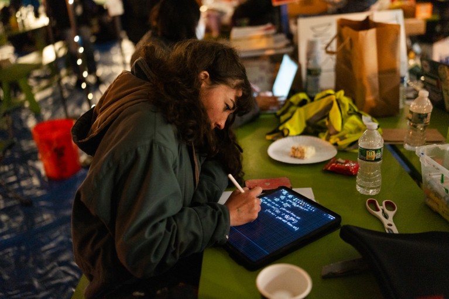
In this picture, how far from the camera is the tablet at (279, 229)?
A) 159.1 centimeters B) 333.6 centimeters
A
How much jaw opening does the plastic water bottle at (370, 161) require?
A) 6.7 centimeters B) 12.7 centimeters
A
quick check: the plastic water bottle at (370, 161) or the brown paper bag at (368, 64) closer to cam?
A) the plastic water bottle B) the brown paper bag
A
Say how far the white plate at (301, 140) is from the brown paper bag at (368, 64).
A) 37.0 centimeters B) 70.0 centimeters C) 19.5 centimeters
A
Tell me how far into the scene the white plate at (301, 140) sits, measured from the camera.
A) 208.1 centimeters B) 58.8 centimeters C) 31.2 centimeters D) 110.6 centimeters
A
